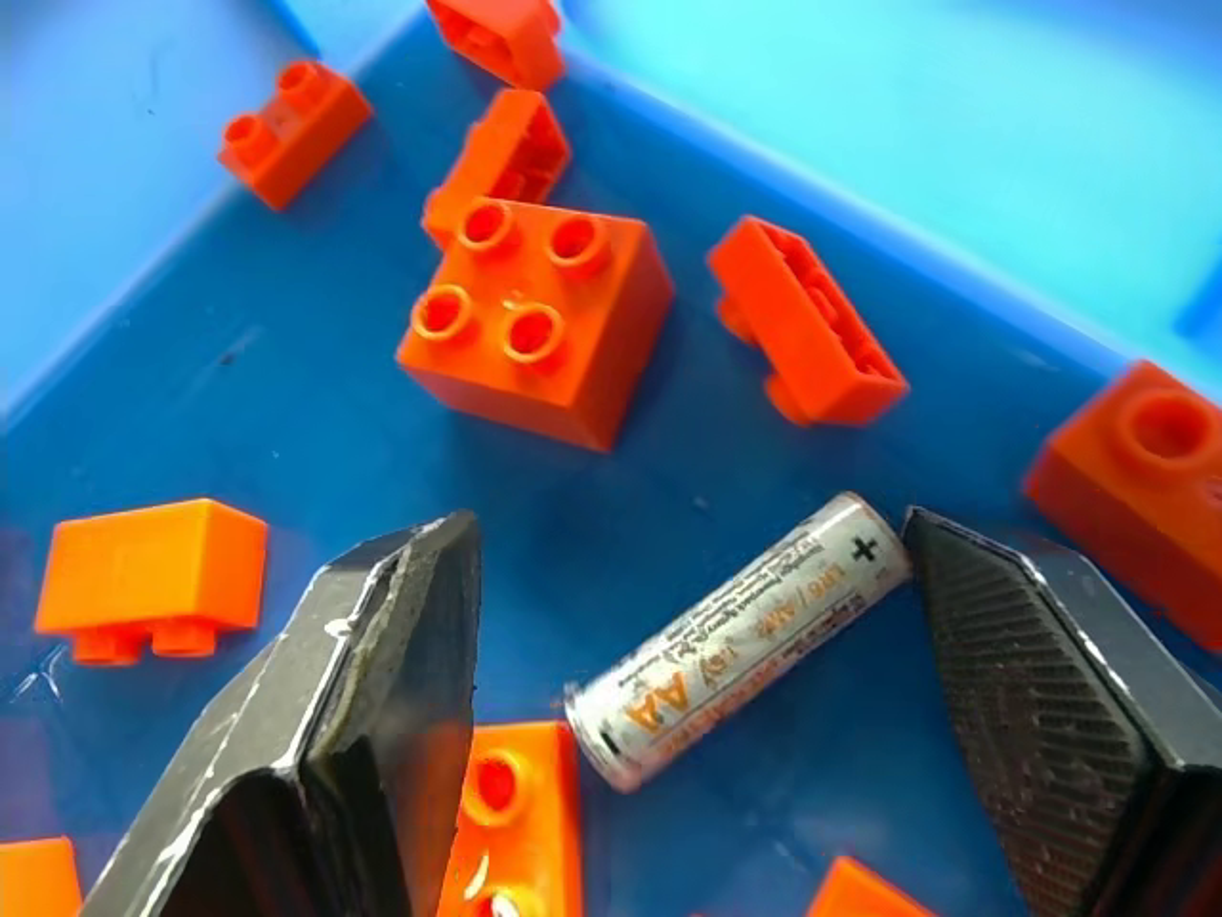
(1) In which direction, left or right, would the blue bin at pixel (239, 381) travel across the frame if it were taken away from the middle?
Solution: Left
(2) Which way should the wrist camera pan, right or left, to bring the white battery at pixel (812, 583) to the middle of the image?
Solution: Right
